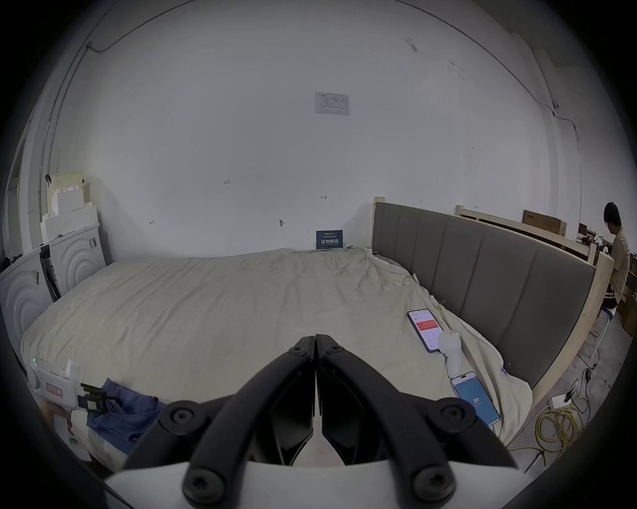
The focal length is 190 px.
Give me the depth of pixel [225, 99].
~0.851 meters
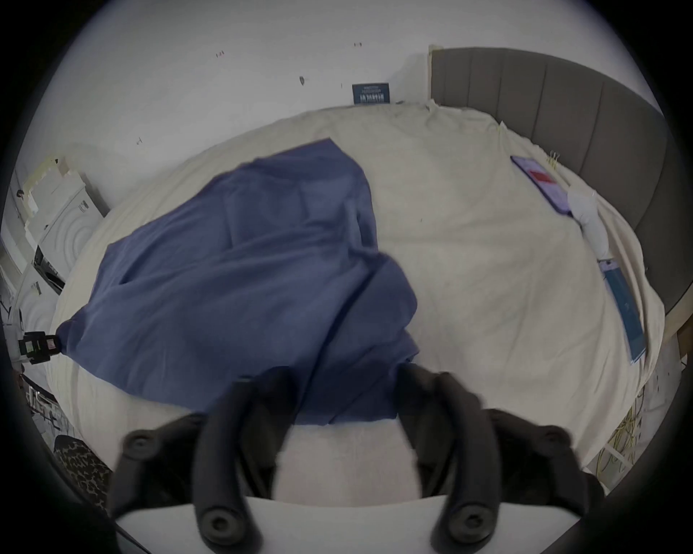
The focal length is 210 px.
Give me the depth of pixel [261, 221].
~0.208 meters
